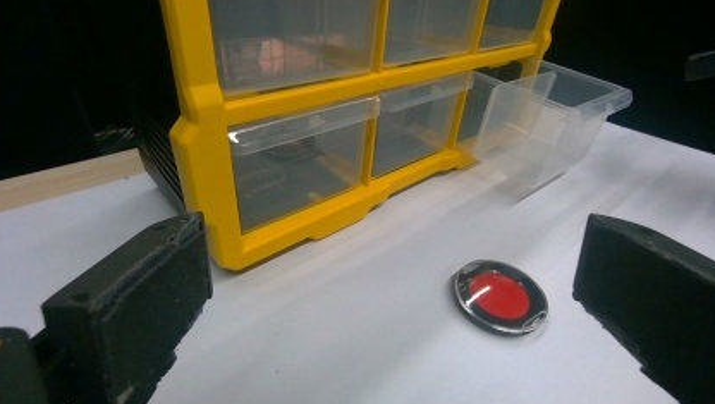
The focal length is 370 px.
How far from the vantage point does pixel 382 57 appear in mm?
261

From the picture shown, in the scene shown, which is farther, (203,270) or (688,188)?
(688,188)

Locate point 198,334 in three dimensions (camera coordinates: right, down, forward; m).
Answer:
(-0.097, 0.080, 0.226)

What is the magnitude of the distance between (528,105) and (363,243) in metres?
0.184

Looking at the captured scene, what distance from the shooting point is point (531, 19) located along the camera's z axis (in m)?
0.392

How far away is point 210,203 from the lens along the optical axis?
21.2cm

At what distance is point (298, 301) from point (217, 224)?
75mm

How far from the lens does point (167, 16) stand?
16.4cm

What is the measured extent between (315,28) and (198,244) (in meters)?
0.178

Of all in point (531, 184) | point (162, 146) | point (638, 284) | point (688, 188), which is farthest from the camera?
point (688, 188)

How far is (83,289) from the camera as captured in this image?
0.058 metres

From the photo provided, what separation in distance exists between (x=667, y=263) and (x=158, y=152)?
0.288 m

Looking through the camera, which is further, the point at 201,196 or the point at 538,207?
the point at 538,207

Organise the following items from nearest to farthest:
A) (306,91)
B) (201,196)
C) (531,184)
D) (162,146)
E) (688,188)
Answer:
(201,196) < (306,91) < (162,146) < (531,184) < (688,188)

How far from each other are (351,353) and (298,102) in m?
0.155

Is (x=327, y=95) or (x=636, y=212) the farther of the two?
(x=636, y=212)

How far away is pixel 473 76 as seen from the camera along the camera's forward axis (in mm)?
344

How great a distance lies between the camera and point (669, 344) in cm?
6.7

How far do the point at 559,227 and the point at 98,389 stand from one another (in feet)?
1.187

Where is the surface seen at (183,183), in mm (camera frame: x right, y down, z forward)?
(-96, -10, 206)

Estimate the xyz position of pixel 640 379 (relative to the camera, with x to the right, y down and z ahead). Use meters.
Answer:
(0.172, 0.108, 0.225)

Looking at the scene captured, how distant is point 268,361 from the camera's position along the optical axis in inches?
8.51

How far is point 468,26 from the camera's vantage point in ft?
1.045
